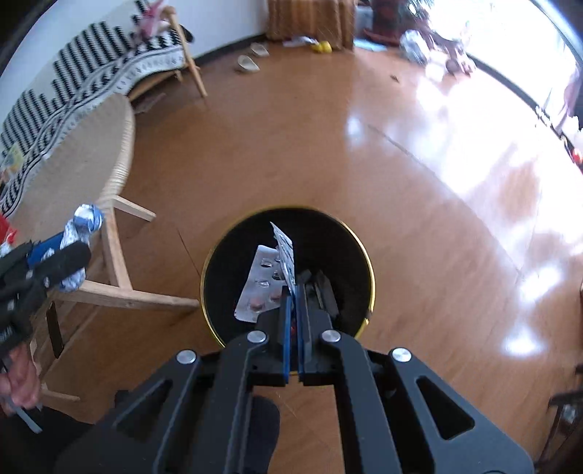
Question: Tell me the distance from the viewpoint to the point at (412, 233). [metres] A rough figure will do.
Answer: About 0.56 metres.

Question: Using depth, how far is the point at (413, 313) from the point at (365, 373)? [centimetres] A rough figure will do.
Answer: Estimated: 52 centimetres.

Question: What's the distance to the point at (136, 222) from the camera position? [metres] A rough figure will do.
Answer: Maybe 0.69 metres.

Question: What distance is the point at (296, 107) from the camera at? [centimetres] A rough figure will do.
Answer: Around 86 centimetres.

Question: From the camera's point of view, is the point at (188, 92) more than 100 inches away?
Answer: Nope.

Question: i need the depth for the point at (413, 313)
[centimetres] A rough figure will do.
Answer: 47 centimetres, roughly.

